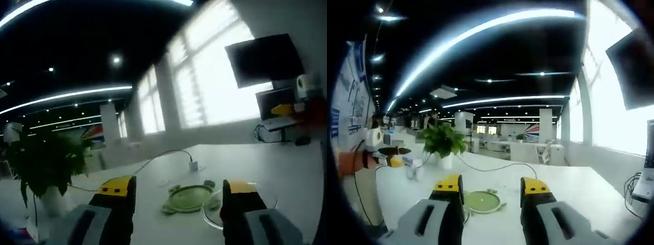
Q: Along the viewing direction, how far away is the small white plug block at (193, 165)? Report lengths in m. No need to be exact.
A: 0.6
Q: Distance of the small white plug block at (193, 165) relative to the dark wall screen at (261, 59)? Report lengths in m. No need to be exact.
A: 0.9
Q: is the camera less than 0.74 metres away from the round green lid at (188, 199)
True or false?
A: True.
